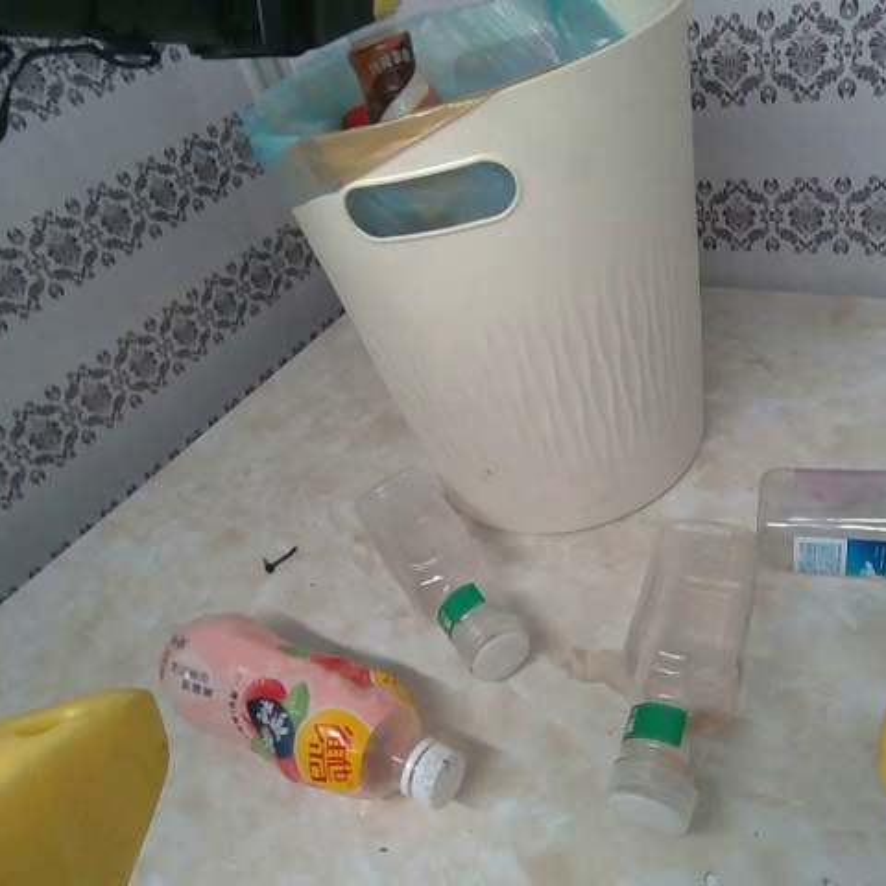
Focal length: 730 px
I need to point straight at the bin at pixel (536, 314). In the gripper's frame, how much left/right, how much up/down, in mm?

Right: 11 millimetres, down: 29 millimetres

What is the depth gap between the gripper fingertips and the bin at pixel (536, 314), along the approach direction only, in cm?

Approximately 30.6 centimetres

